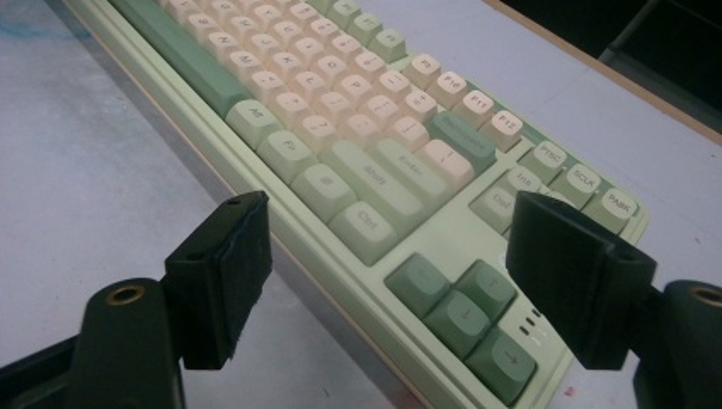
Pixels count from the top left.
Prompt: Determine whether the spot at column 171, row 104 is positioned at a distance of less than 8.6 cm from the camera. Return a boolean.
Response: False

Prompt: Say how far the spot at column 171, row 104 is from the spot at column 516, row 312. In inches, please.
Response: Just about 6.9 in.

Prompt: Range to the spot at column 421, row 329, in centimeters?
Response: Around 12.6 cm.

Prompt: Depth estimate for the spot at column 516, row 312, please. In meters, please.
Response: The depth is 0.139 m.

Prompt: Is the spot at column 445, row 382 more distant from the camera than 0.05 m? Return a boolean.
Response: True

